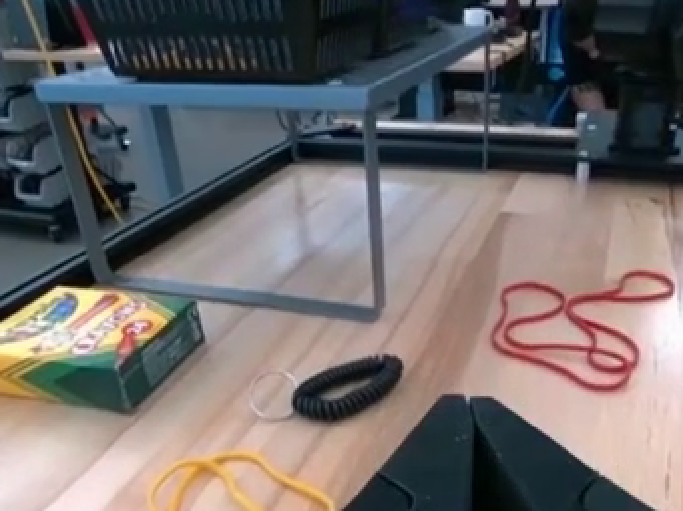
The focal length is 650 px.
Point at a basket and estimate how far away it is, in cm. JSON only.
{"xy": [261, 24], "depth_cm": 31.8}
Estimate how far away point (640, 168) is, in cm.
60.4
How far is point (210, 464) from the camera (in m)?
0.28
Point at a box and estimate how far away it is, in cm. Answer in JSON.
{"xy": [90, 348], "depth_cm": 32.0}
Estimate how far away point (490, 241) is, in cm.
49.6
